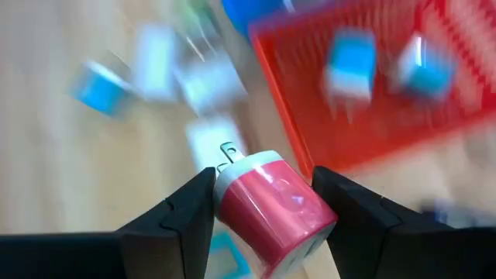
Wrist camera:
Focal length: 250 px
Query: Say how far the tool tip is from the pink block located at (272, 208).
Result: 0.030 m.
